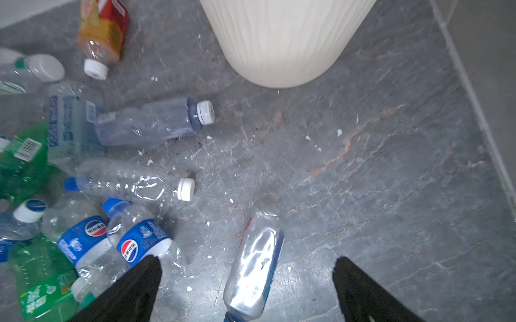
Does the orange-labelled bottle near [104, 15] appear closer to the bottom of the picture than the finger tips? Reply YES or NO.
NO

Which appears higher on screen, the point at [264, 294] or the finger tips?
the finger tips

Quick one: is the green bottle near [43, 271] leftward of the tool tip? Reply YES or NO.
YES

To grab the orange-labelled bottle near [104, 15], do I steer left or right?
left

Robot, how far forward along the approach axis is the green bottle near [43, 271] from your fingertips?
about 11.0 cm

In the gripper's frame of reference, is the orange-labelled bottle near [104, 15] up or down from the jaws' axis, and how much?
15.6 cm up

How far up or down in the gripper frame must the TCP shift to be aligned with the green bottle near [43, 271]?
16.7 cm down

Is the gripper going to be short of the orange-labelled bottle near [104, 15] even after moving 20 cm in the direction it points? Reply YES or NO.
YES

